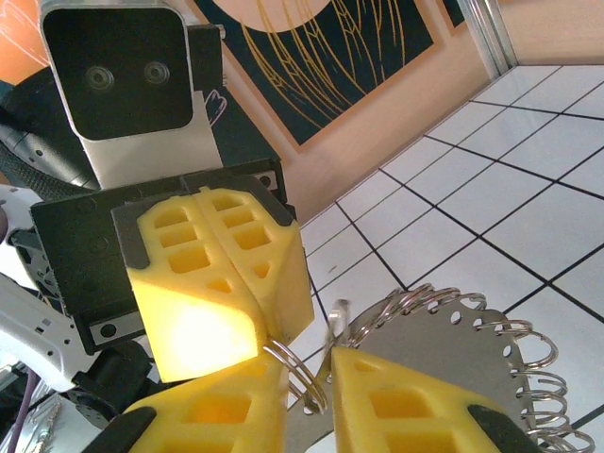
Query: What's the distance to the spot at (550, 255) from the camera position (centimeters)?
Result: 34.2 cm
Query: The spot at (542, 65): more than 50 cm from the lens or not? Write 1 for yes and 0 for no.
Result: 1
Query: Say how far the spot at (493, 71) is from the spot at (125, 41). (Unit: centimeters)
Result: 76.1 cm
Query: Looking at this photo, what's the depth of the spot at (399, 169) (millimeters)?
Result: 642 mm
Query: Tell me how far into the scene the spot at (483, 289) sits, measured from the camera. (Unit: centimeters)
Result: 36.0 cm
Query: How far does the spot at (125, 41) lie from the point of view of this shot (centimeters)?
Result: 12.1 cm
